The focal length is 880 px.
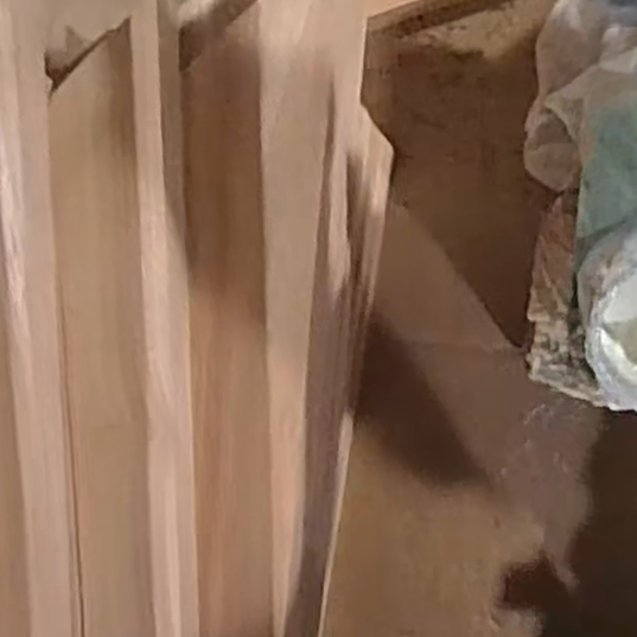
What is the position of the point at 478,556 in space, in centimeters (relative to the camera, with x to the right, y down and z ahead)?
(11.3, 16.8, 59.7)

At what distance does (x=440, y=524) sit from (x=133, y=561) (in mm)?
242

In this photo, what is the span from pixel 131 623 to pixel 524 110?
0.40 metres

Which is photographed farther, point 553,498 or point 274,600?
point 553,498

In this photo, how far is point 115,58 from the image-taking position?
1.409 ft

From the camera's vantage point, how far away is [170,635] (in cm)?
43.3

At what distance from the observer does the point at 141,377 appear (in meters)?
0.43

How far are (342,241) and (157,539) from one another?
194mm

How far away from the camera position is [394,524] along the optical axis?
0.60 meters

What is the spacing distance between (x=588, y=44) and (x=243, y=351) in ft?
1.00

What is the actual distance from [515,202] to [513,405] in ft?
0.46

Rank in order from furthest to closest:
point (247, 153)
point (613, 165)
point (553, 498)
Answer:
point (553, 498) → point (247, 153) → point (613, 165)

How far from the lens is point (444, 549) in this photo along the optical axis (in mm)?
600

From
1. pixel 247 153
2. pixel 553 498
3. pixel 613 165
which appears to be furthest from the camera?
pixel 553 498

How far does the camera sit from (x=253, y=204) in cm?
44.8

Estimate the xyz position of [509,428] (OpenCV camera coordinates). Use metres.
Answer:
(0.131, 0.075, 0.587)

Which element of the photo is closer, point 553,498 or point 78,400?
point 78,400

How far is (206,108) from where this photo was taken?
0.45 meters

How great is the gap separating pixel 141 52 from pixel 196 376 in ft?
0.51

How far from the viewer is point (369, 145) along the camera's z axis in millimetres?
552

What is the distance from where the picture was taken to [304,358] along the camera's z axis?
17.61 inches

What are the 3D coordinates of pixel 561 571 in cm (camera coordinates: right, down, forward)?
(17.0, 17.7, 58.8)

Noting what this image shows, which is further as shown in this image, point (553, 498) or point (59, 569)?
point (553, 498)
